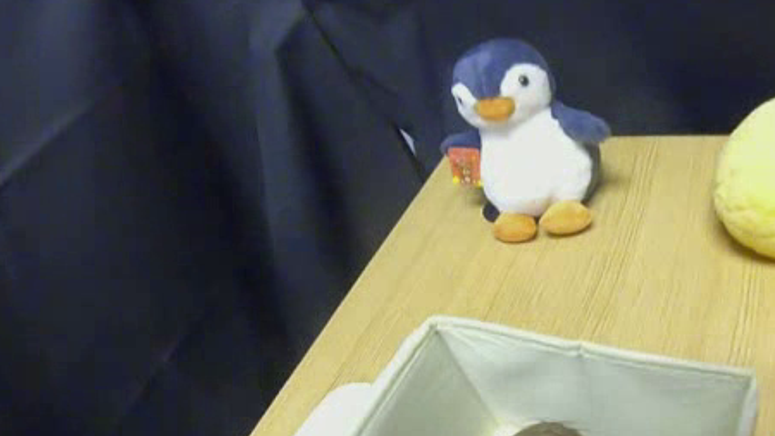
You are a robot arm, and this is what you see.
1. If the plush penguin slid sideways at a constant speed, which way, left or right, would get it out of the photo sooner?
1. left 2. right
2
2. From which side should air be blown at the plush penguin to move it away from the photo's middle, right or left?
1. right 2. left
2
